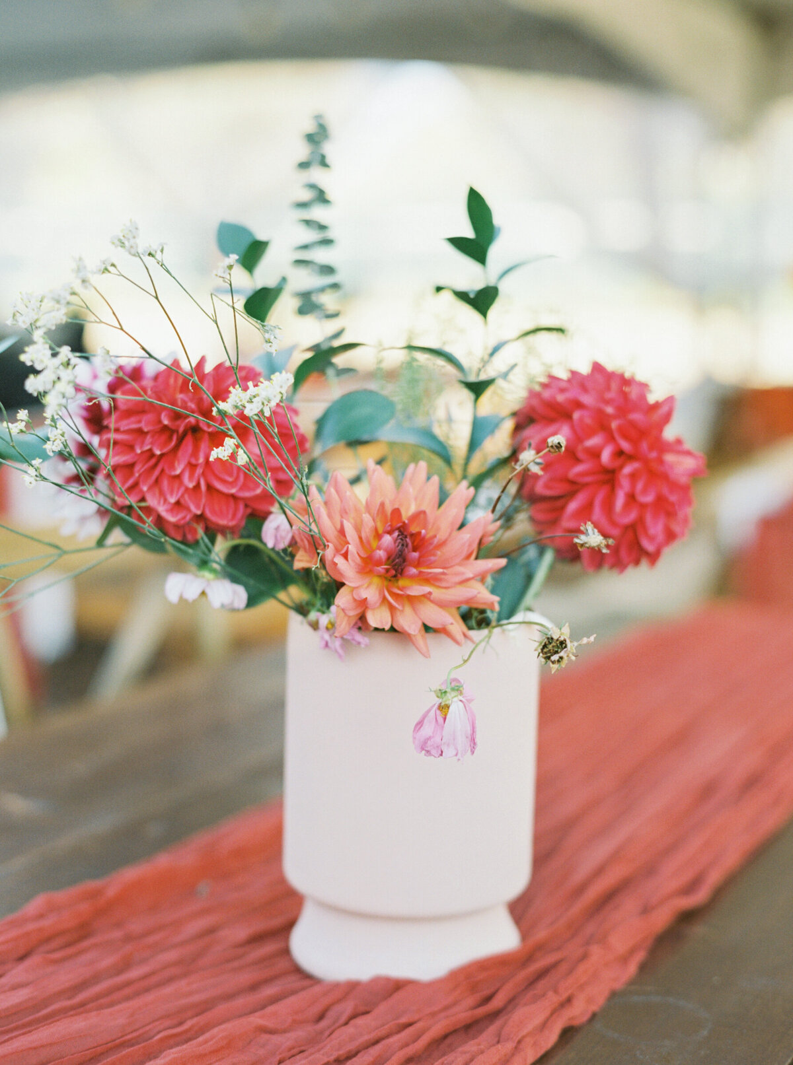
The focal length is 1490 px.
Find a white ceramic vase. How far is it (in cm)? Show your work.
Position in the image: (405, 806)
Edge pixels: (396, 976), (431, 634)
Span in the image = sqrt((431 - 396)^2 + (976 - 634)^2) = 344 px
Physical span: about 15.9 cm
Distance = focal length * physical span / span in the image = 1490 * 15.9 / 344 = 68.9 cm
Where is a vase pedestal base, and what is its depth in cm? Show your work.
Position in the image: (396, 941)
Edge pixels: (289, 946), (519, 937)
Span in the image = sqrt((519 - 289)^2 + (946 - 937)^2) = 230 px
Physical span: about 11.0 cm
Distance = focal length * physical span / span in the image = 1490 * 11.0 / 230 = 71.3 cm
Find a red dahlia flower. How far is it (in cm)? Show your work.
Position in the image: (606, 467)
Edge pixels: (558, 377), (657, 558)
Span in the image = sqrt((657 - 558)^2 + (558 - 377)^2) = 206 px
Physical span: about 9.3 cm
Distance = focal length * physical span / span in the image = 1490 * 9.3 / 206 = 67.3 cm
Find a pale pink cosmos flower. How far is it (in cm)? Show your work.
Position in the image: (448, 724)
Edge pixels: (436, 757), (462, 682)
Span in the image = sqrt((462 - 436)^2 + (757 - 682)^2) = 79 px
Physical span: about 3.2 cm
Distance = focal length * physical span / span in the image = 1490 * 3.2 / 79 = 60.4 cm
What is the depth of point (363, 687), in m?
0.67
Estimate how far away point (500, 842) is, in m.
0.70
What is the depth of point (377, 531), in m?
0.62
